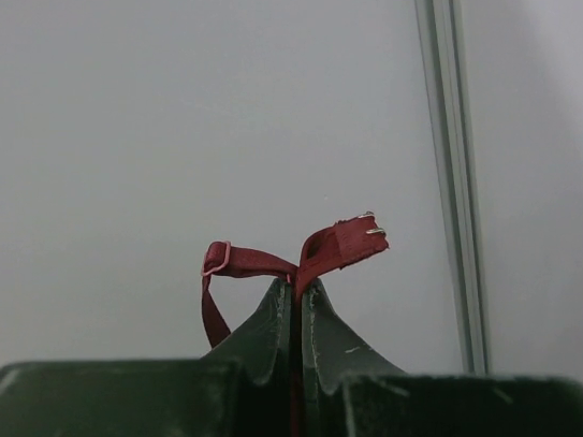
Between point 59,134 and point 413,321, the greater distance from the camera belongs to point 413,321.
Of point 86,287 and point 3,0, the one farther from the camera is point 86,287.
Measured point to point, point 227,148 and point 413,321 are 29.4 cm apart.
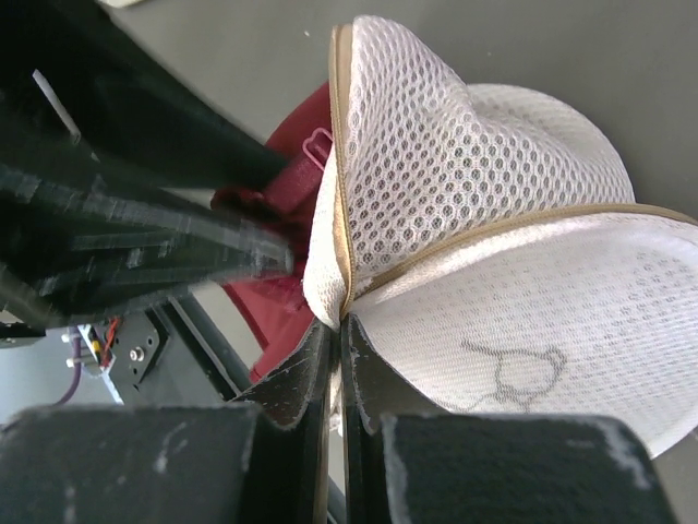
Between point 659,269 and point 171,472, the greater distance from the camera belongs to point 659,269.
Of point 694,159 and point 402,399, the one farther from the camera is point 694,159.
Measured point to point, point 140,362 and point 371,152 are 35.9 cm apart.
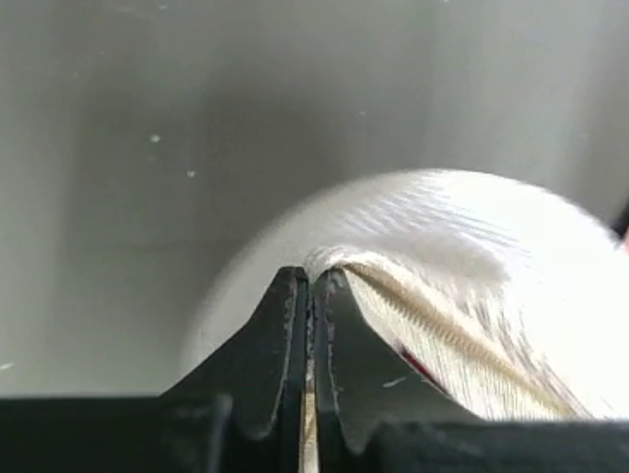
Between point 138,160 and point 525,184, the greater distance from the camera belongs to point 525,184.
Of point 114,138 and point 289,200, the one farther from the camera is point 289,200.
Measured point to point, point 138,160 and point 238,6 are 6.6 cm apart.
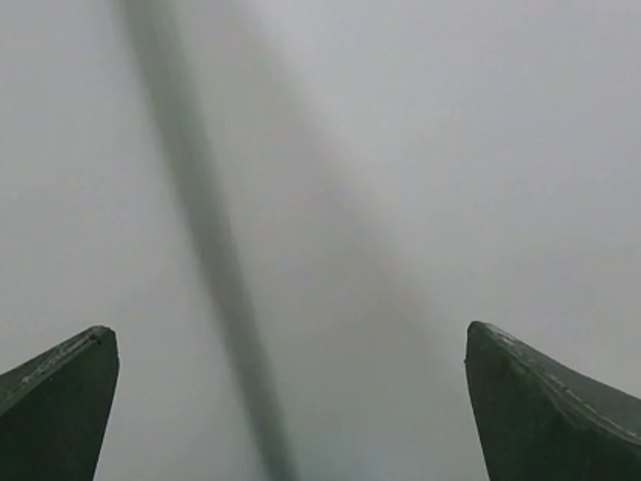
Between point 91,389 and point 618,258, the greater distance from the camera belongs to point 618,258.
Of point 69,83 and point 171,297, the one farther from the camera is point 171,297.
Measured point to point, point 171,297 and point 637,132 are 38.8 cm apart.
